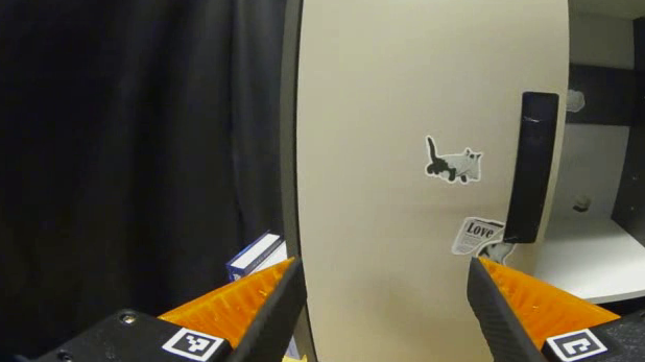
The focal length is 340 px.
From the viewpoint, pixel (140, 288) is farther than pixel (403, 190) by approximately 33.1 centimetres.
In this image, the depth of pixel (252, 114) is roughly 86.8 centimetres.
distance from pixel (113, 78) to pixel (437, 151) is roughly 58.2 centimetres
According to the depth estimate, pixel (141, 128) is 61.3 centimetres from the camera.
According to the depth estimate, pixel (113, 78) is 51.5 centimetres from the camera.
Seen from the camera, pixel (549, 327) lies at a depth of 8.0 centimetres.
